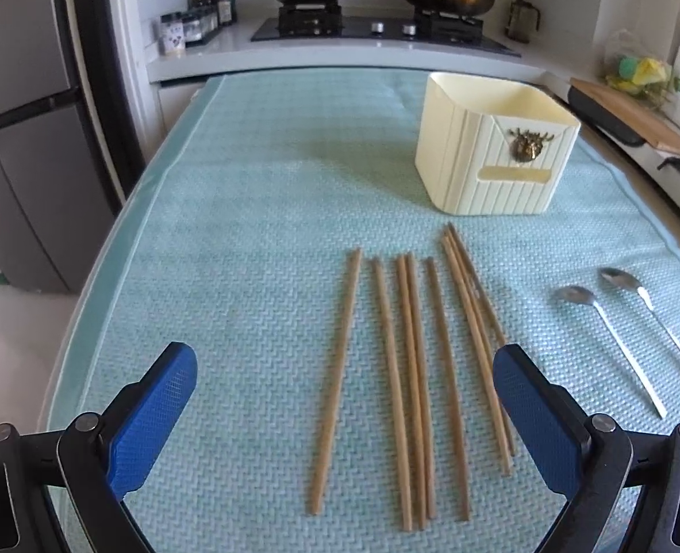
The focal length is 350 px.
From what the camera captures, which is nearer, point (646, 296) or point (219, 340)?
point (219, 340)

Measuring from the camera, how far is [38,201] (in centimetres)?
80.9

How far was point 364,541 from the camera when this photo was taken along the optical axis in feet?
0.569

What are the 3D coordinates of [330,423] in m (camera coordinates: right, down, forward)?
(-0.007, 0.100, 0.226)

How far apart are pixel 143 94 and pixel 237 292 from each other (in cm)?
67.6

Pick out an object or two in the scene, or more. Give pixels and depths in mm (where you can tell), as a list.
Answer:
- grey fridge [1,95]
- light blue mat [242,233]: 349 mm
- cream utensil holder [498,149]: 310 mm

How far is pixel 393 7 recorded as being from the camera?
3.386 feet

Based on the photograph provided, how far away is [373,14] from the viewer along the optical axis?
3.392 ft

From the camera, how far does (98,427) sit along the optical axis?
6.6cm

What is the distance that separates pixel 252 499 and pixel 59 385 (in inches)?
7.44

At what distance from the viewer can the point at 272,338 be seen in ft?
0.893

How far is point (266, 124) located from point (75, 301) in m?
1.199

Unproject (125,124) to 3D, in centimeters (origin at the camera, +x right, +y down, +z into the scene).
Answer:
(-52.1, -35.4, 68.4)

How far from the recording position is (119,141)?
715 millimetres

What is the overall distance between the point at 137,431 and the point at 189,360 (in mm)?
36

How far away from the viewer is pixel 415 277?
31.2 centimetres

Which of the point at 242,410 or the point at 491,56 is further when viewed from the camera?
the point at 491,56

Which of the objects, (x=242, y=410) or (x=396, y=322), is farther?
(x=396, y=322)
